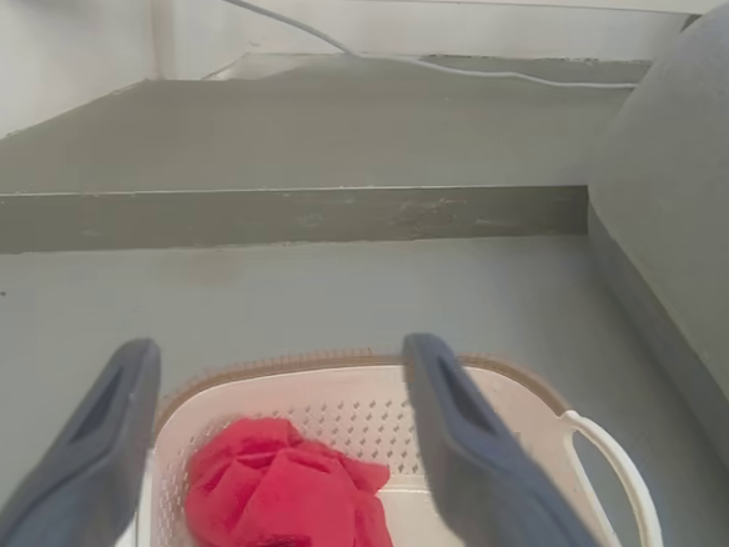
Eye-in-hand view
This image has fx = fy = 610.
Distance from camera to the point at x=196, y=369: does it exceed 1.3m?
No.

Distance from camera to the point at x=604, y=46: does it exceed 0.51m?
Yes.

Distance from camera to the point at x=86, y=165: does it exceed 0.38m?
Yes.

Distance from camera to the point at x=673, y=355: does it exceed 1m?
No.

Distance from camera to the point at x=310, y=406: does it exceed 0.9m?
No.

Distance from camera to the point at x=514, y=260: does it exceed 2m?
No.

